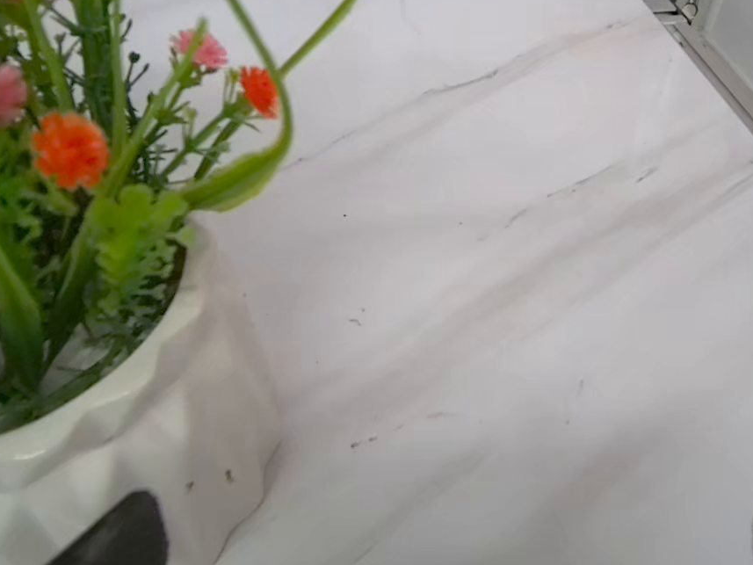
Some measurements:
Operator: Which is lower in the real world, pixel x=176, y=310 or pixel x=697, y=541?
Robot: pixel x=697, y=541
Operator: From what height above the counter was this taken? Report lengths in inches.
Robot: 7.3 inches
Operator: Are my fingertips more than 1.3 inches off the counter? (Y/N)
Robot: Y
